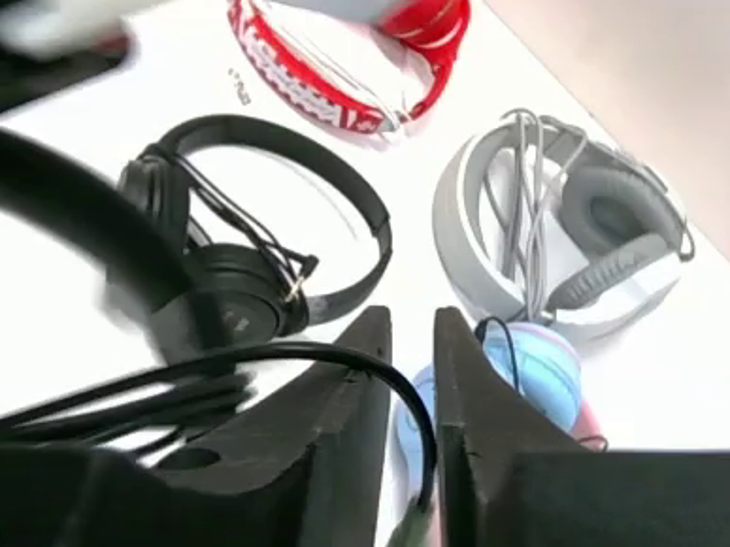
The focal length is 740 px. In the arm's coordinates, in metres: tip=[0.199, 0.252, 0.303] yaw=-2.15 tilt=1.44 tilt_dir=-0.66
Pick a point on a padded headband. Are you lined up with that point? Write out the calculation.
Padded headband: at (210, 131)
Spot straight below the gripper: (106, 527)
Offset right in the image ≈ 0.006 m
Offset up in the image ≈ 0.239 m
Image right, in the arm's axes = (cos(yaw), sin(yaw)) = (cos(-2.15), sin(-2.15)) = (-0.547, -0.837)
Image up, in the arm's axes = (-sin(yaw), cos(yaw)) = (0.837, -0.547)
Move = offset right · image right + offset up · image up = 0.006 · (-0.547, -0.837) + 0.239 · (0.837, -0.547) = (0.197, -0.136) m
Target = tip + move = (0.199, 0.252) + (0.197, -0.136) = (0.396, 0.116) m
Distance to move = √(0.197² + (-0.136)²) = 0.239 m
Lined up (within 0.02 m)? 0.239 ≥ 0.02, so no
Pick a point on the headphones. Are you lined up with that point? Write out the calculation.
Headphones: at (257, 280)
Spot straight below the gripper: (106, 527)
Offset right in the image ≈ 0.039 m
Offset up in the image ≈ 0.122 m
Image right, in the arm's axes = (cos(yaw), sin(yaw)) = (cos(-2.15), sin(-2.15)) = (-0.547, -0.837)
Image up, in the arm's axes = (-sin(yaw), cos(yaw)) = (0.837, -0.547)
Move = offset right · image right + offset up · image up = 0.039 · (-0.547, -0.837) + 0.122 · (0.837, -0.547) = (0.081, -0.099) m
Target = tip + move = (0.199, 0.252) + (0.081, -0.099) = (0.280, 0.153) m
Distance to move = √(0.081² + (-0.099)²) = 0.128 m
Lined up (within 0.02 m)? 0.128 ≥ 0.02, so no
